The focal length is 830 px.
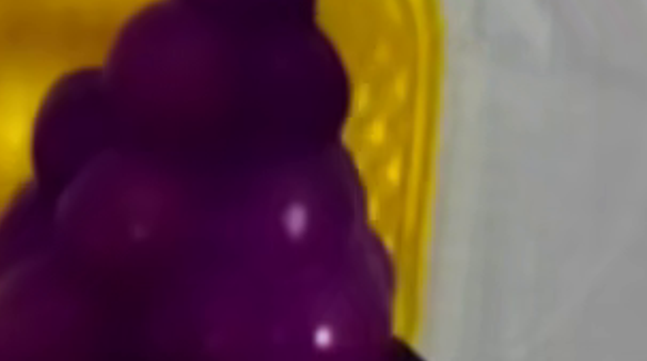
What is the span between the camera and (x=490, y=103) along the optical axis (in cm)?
38.4

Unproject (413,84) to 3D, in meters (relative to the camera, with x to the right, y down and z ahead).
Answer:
(0.030, -0.031, 0.272)

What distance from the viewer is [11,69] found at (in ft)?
1.019

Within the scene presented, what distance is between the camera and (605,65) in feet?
1.321

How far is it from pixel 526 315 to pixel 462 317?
1.36 inches

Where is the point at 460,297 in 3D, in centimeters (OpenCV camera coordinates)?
(6.3, 5.4, 37.8)

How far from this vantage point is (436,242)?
0.375 metres

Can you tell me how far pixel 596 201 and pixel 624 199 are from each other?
0.058 ft

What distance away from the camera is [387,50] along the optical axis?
27.9cm

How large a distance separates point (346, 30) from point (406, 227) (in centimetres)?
7.2

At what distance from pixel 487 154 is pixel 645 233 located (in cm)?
10.2

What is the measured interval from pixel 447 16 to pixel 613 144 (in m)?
0.109

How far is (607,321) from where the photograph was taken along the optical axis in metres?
0.401

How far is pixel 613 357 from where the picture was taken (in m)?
0.402

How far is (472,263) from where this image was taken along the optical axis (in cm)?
38.0

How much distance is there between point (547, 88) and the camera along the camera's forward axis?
15.47 inches

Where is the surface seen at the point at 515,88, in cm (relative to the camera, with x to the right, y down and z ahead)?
(9.2, -4.3, 38.8)
